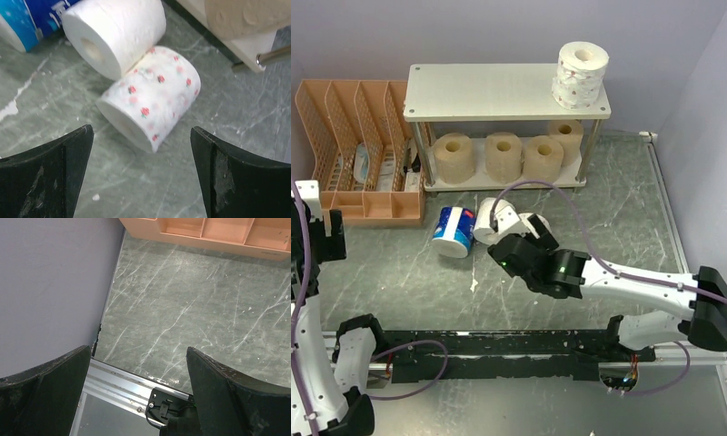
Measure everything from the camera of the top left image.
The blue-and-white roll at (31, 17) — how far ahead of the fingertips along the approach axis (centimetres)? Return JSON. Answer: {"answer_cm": 11.2}
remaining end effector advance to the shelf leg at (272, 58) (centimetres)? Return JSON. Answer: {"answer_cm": 21.0}
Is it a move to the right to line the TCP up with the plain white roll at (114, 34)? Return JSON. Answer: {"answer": false}
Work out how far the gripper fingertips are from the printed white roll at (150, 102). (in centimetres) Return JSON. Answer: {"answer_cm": 6.3}
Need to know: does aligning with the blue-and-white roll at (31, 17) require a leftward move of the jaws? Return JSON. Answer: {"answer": true}
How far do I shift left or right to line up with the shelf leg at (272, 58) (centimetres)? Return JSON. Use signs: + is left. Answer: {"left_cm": -24.2}
